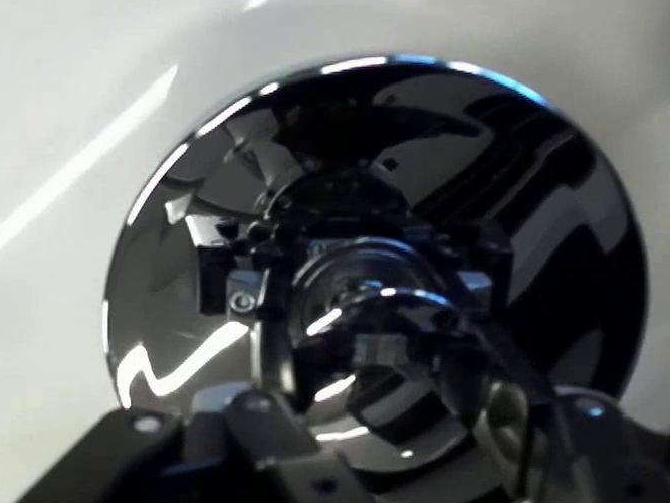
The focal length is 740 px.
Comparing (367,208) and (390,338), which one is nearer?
(390,338)

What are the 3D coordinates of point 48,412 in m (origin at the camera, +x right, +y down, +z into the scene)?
(-0.105, 0.059, 0.257)

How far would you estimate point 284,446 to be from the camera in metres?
0.109

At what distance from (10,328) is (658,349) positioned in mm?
221

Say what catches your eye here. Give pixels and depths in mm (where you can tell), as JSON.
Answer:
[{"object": "white counter", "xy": [16, 101], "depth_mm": 201}, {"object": "silver lid", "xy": [562, 203]}]

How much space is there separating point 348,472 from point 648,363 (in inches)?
7.91

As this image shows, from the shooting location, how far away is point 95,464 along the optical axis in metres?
0.103

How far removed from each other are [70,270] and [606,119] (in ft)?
0.544

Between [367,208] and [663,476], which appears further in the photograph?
[367,208]

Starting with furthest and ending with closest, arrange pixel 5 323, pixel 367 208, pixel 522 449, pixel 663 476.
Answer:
pixel 5 323 → pixel 367 208 → pixel 522 449 → pixel 663 476

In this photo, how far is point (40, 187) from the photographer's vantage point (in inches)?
8.43

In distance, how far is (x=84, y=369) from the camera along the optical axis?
0.249 meters

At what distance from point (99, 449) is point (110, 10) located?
0.424 feet

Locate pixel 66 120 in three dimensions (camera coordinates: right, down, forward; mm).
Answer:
(-77, -38, 205)

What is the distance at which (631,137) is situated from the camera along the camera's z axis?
0.226 meters

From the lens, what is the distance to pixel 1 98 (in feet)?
0.657

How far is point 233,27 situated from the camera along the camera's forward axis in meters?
0.198

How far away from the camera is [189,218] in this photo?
0.187 metres
